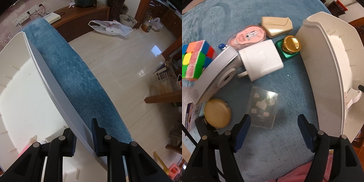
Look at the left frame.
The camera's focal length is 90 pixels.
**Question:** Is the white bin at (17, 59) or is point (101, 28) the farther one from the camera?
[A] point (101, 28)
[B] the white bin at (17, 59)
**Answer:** A

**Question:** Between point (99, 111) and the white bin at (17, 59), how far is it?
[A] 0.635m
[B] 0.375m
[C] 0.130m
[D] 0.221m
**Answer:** D

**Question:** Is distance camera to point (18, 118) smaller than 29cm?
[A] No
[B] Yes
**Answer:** B

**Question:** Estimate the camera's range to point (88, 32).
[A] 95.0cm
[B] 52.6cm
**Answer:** A

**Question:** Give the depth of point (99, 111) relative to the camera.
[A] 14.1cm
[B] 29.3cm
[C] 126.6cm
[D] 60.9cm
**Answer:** A

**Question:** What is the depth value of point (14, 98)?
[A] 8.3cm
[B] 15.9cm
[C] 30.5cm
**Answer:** B

